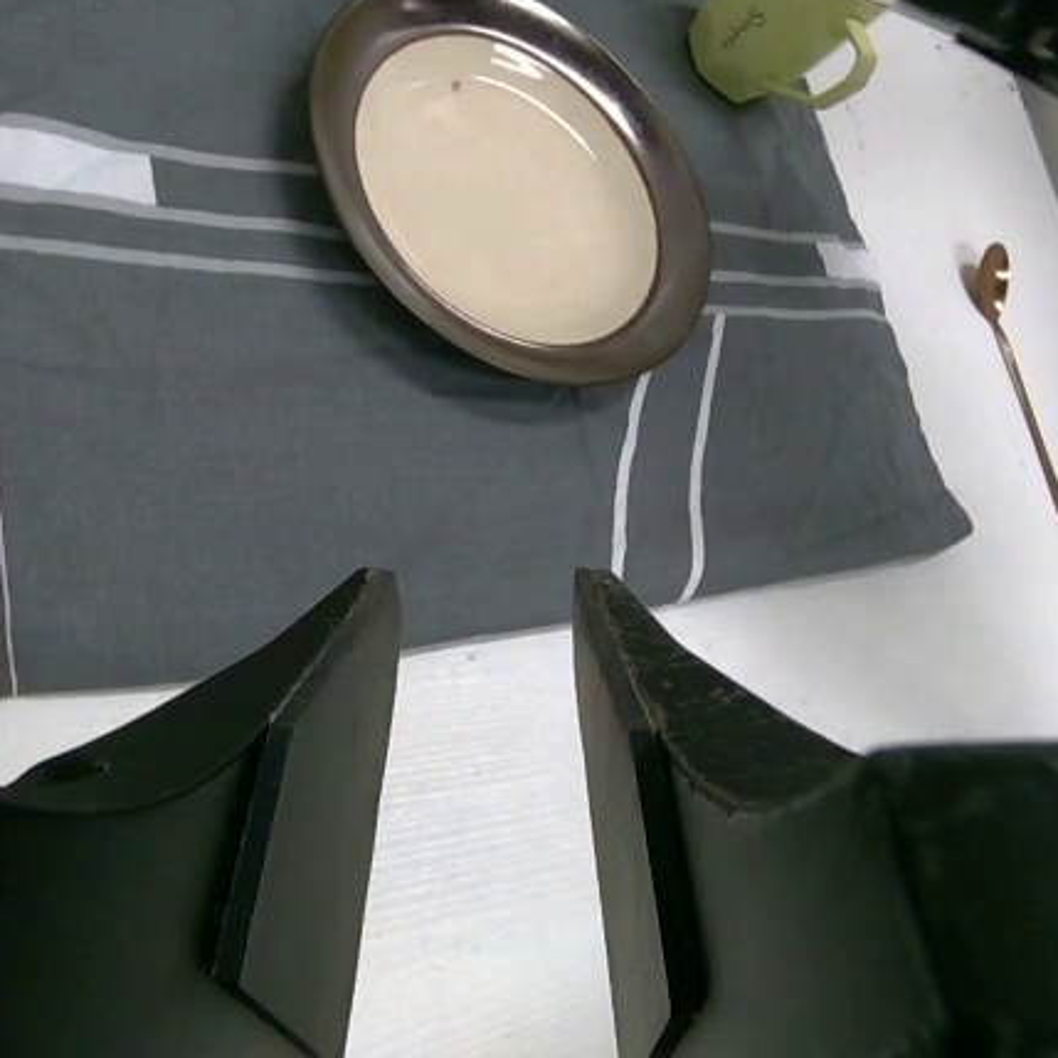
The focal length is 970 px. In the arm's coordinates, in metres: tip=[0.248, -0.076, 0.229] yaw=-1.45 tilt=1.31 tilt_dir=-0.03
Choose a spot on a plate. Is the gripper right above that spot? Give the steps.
Plate: at (514, 188)
Where the gripper would land: (172, 735)
Error right in the picture ≈ 0.128 m
Error up in the picture ≈ 0.272 m
Picture right, in the arm's axes = (cos(yaw), sin(yaw)) = (cos(-1.45), sin(-1.45)) = (0.121, -0.993)
Picture up, in the arm's axes = (-sin(yaw), cos(yaw)) = (0.993, 0.121)
Move = error right * picture right + error up * picture up = 0.128 * (0.121, -0.993) + 0.272 * (0.993, 0.121) = (0.286, -0.094) m
New position = tip + move = (0.248, -0.076) + (0.286, -0.094) = (0.534, -0.170) m
Distance to move = sqrt(0.286^2 + (-0.094)^2) = 0.301 m
Lined up (within 0.02 m)? 0.301 >= 0.02, so no
